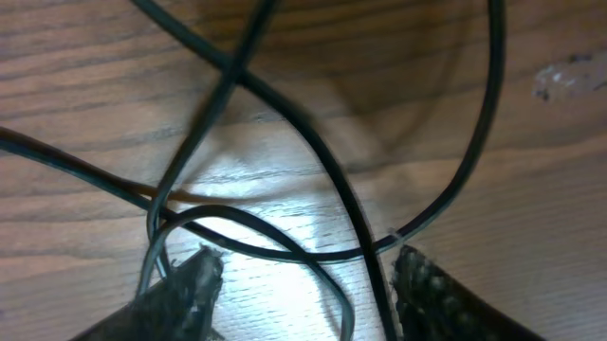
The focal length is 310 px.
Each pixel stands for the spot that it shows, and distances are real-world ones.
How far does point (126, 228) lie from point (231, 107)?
0.074 metres

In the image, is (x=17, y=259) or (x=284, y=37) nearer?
(x=284, y=37)

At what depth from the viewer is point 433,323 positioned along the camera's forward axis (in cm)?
8.0

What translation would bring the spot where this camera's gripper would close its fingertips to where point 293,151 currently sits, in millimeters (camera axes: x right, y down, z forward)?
(-3, -43, 37)

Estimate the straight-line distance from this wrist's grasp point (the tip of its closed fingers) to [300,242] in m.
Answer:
0.053

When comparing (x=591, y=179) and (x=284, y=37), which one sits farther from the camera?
(x=591, y=179)

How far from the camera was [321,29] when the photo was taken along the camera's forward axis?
11.6 cm

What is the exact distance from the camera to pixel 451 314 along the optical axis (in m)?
0.068

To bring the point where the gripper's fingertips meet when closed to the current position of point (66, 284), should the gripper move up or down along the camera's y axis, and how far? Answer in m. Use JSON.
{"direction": "down", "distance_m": 0.021}

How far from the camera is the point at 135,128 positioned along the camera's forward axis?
12.3 cm

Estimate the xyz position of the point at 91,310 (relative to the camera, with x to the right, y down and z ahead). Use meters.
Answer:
(-0.105, 0.071, 0.152)

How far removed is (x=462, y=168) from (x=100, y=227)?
0.167m

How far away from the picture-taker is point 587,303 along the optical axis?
179 mm

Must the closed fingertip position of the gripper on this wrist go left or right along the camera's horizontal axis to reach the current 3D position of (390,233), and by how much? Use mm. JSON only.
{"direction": "right", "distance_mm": 44}

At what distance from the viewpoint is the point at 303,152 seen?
0.132 meters

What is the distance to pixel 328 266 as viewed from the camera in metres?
0.154

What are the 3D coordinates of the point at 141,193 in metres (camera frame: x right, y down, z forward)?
(-0.069, 0.011, 0.133)

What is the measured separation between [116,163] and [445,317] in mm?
129

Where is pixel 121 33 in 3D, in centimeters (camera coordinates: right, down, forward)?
(-6.5, -4.9, 11.1)

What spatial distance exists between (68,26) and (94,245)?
0.093 metres

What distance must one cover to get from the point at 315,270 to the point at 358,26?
11.3 centimetres

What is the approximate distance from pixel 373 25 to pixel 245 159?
0.242 feet

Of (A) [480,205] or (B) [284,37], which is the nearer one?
(B) [284,37]

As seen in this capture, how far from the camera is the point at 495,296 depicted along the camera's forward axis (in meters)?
0.171

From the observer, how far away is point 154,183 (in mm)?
132
